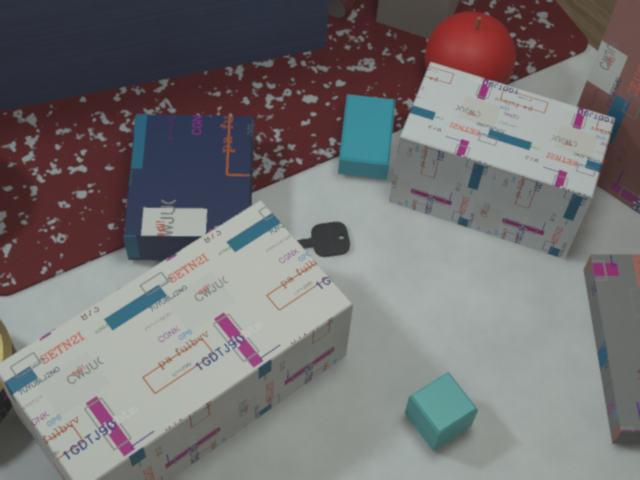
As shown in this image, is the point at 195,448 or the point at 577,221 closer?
the point at 195,448

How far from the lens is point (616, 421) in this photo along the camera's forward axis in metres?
0.634

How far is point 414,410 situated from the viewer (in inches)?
24.76

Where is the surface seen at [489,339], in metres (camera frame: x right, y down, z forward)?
(0.102, 0.060, 0.674)

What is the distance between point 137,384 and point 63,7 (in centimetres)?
24.5

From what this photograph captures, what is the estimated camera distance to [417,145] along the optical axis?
2.169 ft

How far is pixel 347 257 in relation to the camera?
2.295 ft

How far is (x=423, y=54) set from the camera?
782mm

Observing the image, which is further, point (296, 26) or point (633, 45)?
point (296, 26)

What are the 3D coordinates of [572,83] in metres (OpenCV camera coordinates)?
(0.175, -0.108, 0.778)

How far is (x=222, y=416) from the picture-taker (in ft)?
1.975

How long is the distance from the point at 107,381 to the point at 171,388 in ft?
0.109

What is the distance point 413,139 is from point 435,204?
2.41 inches

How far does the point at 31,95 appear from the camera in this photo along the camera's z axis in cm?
73.9

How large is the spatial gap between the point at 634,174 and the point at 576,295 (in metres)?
0.085

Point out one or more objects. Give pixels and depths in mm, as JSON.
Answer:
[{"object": "block", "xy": [366, 137], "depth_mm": 720}, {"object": "key", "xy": [328, 239], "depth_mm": 702}]

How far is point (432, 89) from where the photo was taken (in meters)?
0.678

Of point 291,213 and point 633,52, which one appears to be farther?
point 291,213
